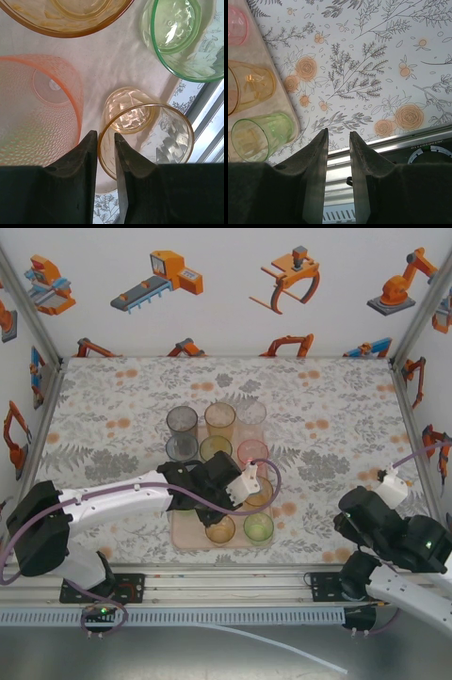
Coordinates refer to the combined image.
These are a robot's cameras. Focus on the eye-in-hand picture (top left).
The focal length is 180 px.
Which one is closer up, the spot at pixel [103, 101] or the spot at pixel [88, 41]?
the spot at pixel [88, 41]

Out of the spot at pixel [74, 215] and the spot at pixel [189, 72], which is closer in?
the spot at pixel [74, 215]

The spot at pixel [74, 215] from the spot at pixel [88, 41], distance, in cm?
15.6 cm

